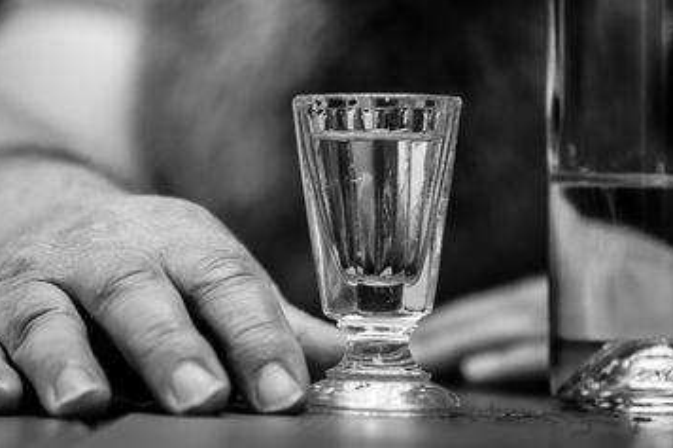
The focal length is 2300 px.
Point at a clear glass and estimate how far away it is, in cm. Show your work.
Pixel: (377, 239)
Opposite edges: (373, 95), (380, 413)
Size in pixels = sqrt((380 - 373)^2 + (413 - 95)^2) = 318 px
Physical size: about 9.5 cm
Distance = focal length * physical size / size in pixels = 2300 * 9.5 / 318 = 68.7 cm
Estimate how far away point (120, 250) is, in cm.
69.7
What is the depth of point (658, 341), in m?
0.730
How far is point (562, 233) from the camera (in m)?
0.746
